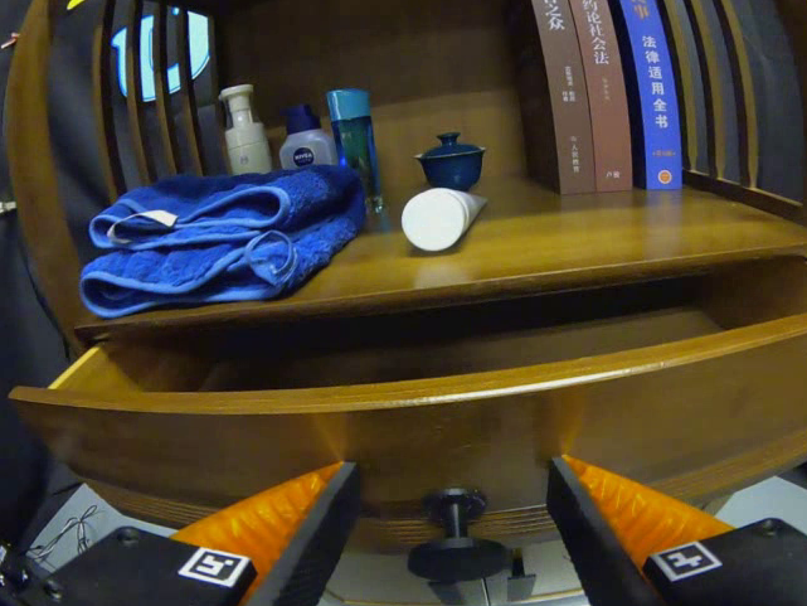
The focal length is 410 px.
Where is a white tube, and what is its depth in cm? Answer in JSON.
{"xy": [441, 219], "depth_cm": 23.2}
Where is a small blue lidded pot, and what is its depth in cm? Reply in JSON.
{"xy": [452, 161], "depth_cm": 38.6}
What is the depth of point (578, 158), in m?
0.345
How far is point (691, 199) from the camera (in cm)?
30.4
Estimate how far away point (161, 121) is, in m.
0.309
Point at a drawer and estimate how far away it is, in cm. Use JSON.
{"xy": [516, 427], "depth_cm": 13.1}
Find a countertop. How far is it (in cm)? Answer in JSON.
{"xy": [592, 243], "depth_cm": 22.5}
